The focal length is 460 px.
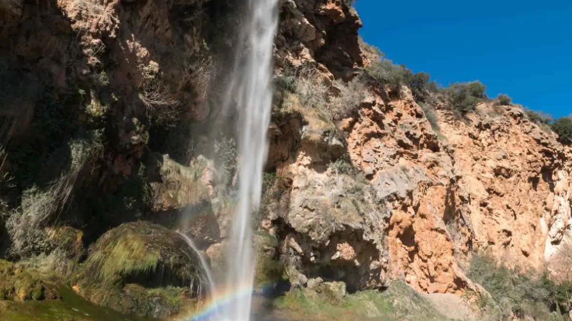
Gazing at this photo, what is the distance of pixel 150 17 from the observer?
14717 mm

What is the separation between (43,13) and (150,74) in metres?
3.51

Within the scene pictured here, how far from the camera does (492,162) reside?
1125 inches

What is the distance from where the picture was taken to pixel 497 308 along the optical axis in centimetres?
2101

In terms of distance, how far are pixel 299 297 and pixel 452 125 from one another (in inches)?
712

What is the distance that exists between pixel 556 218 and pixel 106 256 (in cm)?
2780

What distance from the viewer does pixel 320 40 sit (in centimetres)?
2291

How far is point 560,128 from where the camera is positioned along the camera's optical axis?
100 feet

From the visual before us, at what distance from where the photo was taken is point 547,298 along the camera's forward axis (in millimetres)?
23765

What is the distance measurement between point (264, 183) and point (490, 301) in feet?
39.1

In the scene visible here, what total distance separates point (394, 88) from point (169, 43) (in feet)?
45.6

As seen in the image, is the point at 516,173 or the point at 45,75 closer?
the point at 45,75

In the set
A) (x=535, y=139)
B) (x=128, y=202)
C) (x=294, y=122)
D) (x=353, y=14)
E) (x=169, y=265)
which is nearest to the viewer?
(x=169, y=265)

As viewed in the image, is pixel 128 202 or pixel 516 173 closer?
pixel 128 202

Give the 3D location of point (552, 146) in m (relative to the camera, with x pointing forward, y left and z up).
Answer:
(29.54, -17.96, 0.95)

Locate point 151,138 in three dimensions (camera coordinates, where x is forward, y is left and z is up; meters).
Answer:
(16.19, 4.48, 0.78)

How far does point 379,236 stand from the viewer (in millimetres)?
19183

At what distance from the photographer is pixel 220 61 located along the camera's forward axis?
1837 centimetres

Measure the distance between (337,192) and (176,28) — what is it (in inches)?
343

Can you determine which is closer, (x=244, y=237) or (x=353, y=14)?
(x=244, y=237)

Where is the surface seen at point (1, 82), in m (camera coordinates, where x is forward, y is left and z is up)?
(10.31, 5.93, 1.68)

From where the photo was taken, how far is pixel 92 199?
13.0 metres

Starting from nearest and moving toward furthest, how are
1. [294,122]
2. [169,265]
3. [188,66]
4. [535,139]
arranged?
[169,265], [188,66], [294,122], [535,139]
